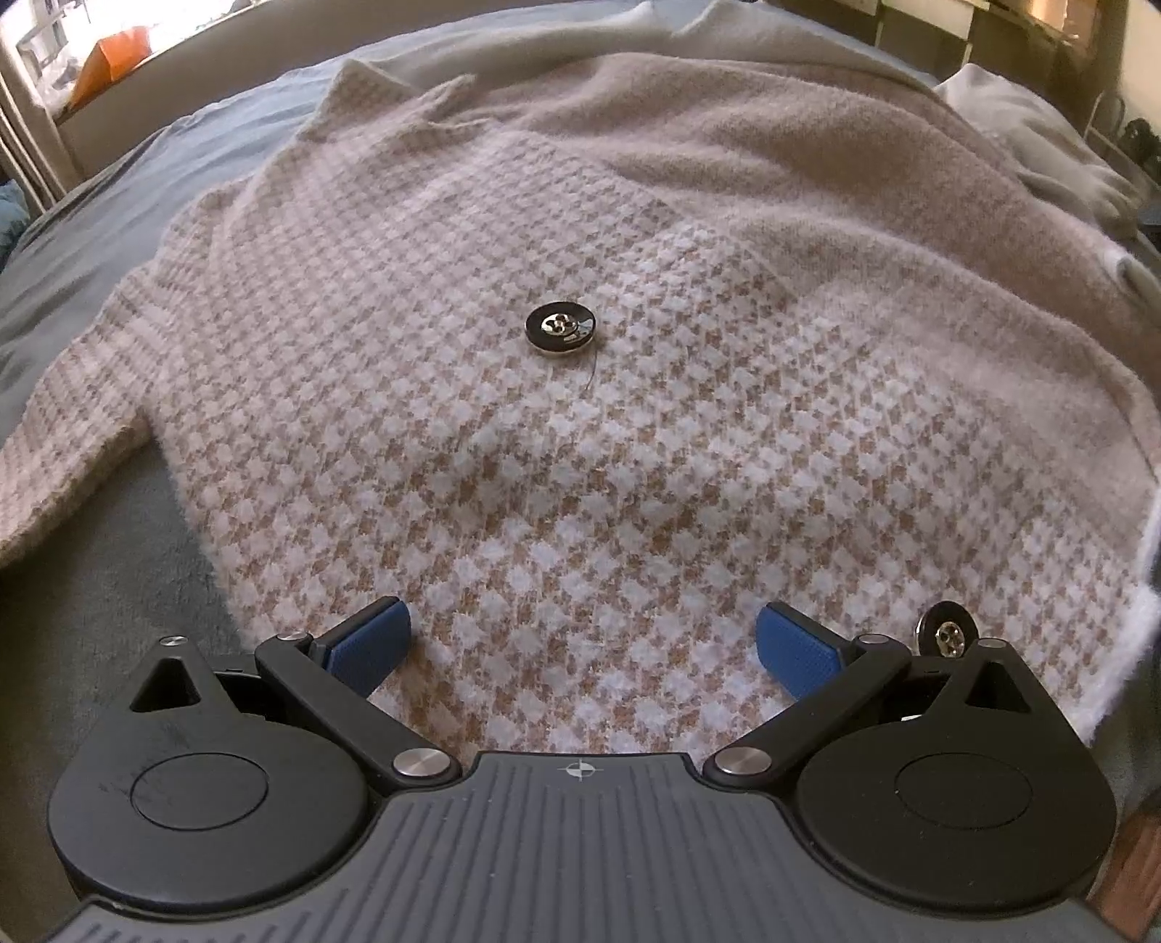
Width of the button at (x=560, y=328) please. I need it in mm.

29 mm wide.

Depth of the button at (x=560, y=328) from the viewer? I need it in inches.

8.6 in, roughly.

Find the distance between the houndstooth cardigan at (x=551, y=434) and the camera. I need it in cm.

About 19.5 cm.

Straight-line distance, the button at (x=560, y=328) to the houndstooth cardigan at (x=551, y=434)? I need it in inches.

They're about 2.0 in apart.

